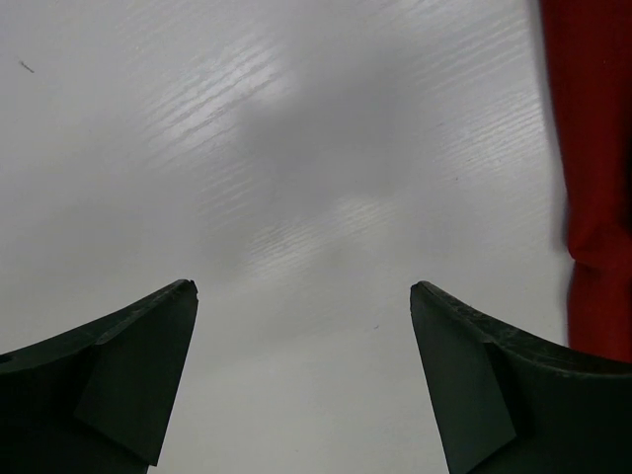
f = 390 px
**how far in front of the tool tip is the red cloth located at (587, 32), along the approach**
Moving straight along its axis, the tool tip reaches the level of the red cloth located at (587, 32) after 10 cm.

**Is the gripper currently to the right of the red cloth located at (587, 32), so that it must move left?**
No.

